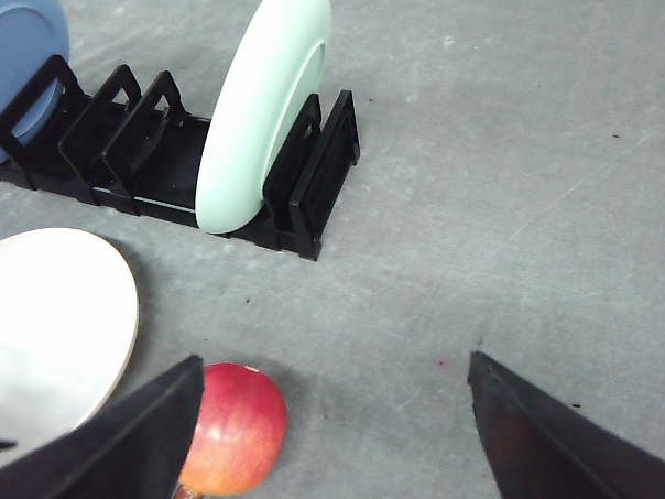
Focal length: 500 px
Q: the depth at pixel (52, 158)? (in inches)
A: It's about 18.8 inches away.
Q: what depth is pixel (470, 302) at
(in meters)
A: Somewhere near 0.382 meters.
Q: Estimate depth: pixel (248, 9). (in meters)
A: Around 0.622 meters.
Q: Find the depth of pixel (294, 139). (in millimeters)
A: Around 397 millimeters.
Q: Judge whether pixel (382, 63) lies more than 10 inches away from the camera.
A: Yes.
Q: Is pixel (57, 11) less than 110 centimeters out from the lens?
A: Yes.
